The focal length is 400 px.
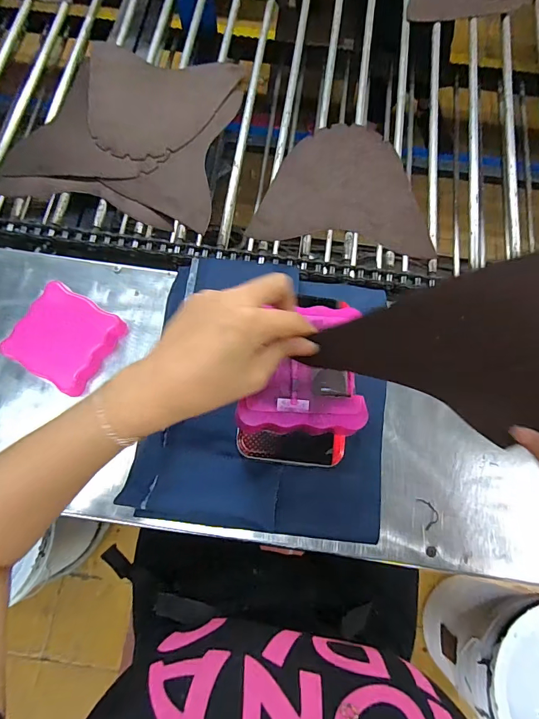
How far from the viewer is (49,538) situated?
31.47 inches

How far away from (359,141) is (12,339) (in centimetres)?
54.4

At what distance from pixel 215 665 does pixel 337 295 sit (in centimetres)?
38.1

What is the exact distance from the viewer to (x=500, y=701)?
701 mm

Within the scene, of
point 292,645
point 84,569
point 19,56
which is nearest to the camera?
point 292,645

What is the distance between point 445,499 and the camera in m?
0.435

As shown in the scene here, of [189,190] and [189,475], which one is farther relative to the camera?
[189,190]

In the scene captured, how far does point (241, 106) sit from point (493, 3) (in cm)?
49.5

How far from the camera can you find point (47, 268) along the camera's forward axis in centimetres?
50.8

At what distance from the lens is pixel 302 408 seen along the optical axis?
0.328m

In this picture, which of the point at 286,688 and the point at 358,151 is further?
the point at 358,151

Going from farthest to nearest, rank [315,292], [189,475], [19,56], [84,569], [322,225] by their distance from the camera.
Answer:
1. [84,569]
2. [19,56]
3. [322,225]
4. [315,292]
5. [189,475]

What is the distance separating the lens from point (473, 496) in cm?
43.5

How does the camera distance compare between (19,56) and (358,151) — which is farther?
(19,56)

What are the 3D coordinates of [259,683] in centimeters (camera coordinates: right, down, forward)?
(-0.6, 18.4, 22.7)

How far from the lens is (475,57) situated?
0.633 m

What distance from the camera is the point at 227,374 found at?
0.816 ft

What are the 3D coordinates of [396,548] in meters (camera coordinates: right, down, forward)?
(0.133, 0.198, 0.419)

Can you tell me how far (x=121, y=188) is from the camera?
0.559 metres

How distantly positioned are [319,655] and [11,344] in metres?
0.435

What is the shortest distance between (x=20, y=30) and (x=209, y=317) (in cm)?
77.0

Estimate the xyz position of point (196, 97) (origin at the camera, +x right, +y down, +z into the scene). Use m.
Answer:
(-0.111, -0.397, 0.604)

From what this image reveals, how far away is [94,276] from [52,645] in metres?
1.053
